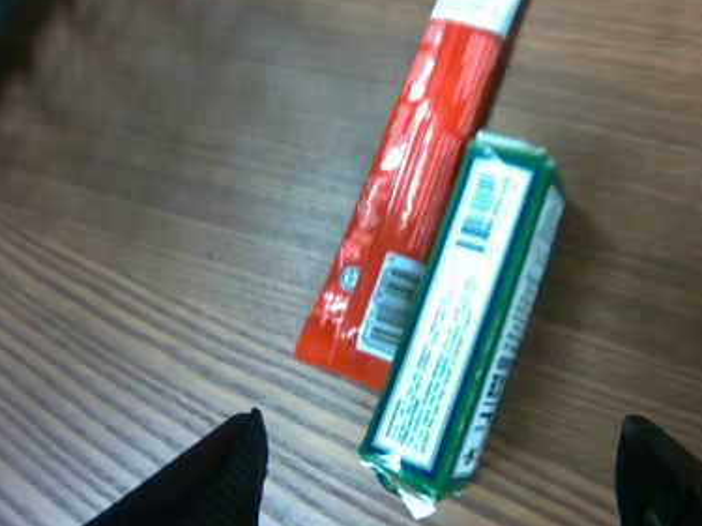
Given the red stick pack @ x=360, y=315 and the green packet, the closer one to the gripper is the green packet.
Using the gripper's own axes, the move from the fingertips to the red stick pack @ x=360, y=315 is 2.6 cm to the left, 3.7 cm down and 9.2 cm forward.
